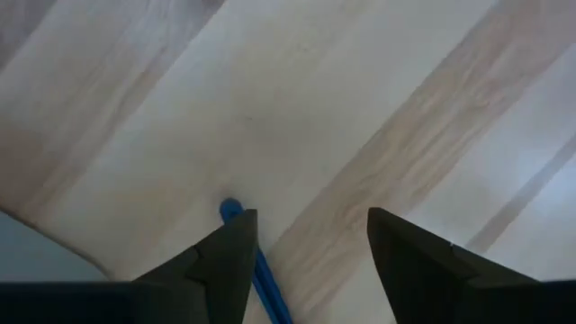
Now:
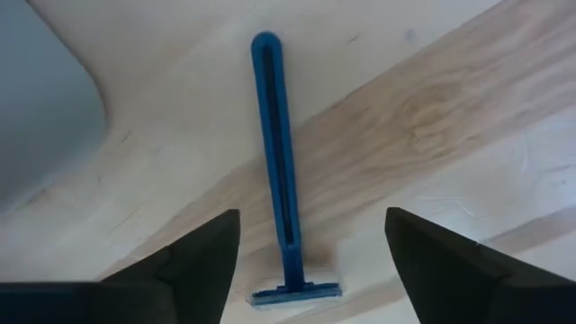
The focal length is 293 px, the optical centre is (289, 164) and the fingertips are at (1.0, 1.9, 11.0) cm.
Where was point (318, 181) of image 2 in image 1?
[295, 283]
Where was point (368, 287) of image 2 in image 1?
out of view
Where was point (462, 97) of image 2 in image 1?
[372, 196]
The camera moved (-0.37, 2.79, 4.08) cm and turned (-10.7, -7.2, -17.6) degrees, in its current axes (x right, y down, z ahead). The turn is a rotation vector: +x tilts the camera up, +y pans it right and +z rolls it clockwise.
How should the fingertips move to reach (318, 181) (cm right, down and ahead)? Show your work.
In image 1: (295, 283)
Lens distortion: small
Corrected for the turn = (295, 283) rotated by (10.7, 7.2, 17.6) degrees = (304, 226)
Shift in y = 226 - 181 = 45 px
Pixels from centre = 226 - 164 = 62 px
Depth = (focal length · move down - pixels from centre · move ahead) / shift = (293 · 2.79 - 62 · 4.08) / 45 = (817.47 - 252.96) / 45 = 564.51 / 45 = 12.5 cm
Right of the camera = (x - centre x) · depth / focal length = (318 - 289) · 12.5 / 293 = 1.2 cm
Down from the camera = (y - centre y) · depth / focal length = (181 - 164) · 12.5 / 293 = 0.7 cm
Offset = (right, down, depth) - fingertips = (1.2, 0.7, 12.5) - (1.0, 1.9, 11.0) = (0.2, -1.2, 1.5) cm
Would the fingertips close on that exact spot? no
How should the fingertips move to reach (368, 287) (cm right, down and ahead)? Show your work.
In image 1: out of view, so can't triangulate
Estimated depth ≈ 14.9 cm
Right of the camera = (x - centre x) · depth / focal length = (368 - 289) · 14.9 / 293 = 4.0 cm
Down from the camera = (y - centre y) · depth / focal length = (287 - 164) · 14.9 / 293 = 6.3 cm
Offset = (right, down, depth) - fingertips = (4.0, 6.3, 14.9) - (1.0, 1.9, 11.0) = (3.0, 4.4, 3.9) cm
Would the fingertips close on that exact spot? no
